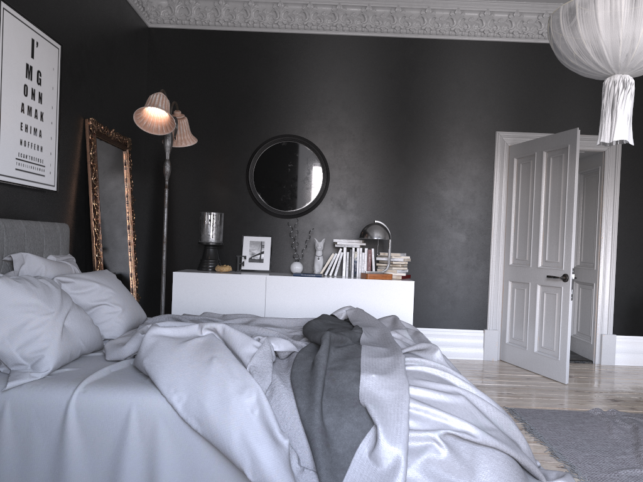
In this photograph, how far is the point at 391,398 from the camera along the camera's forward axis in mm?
2278

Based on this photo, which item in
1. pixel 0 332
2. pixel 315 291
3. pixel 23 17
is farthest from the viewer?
pixel 315 291

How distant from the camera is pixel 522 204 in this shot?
5914 mm

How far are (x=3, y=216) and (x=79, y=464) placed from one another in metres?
1.87

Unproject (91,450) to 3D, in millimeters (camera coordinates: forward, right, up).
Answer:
(2327, -962, -831)

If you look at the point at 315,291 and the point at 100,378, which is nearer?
the point at 100,378

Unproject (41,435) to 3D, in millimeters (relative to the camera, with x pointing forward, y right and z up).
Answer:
(2326, -1169, -765)

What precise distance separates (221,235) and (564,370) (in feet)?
12.0

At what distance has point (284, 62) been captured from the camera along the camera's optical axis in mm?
6133

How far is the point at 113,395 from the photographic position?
2346 millimetres

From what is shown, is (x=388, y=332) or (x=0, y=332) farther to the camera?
(x=388, y=332)

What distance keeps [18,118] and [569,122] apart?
212 inches

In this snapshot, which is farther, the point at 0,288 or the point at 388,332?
the point at 388,332

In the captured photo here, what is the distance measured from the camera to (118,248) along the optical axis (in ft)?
16.9

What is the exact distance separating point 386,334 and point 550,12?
465cm

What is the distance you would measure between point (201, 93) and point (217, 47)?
0.53 meters

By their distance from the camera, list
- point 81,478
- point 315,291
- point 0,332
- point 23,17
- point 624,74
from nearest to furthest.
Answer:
point 81,478
point 0,332
point 624,74
point 23,17
point 315,291

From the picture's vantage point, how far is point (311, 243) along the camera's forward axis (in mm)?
6170

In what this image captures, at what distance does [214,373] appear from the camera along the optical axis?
2.38 metres

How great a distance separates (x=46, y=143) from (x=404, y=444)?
10.5ft

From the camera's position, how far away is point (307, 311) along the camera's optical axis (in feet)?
18.1

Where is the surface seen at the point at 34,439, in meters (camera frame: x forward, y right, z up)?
(2.32, -1.20, -0.78)

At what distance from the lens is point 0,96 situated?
3.30 meters
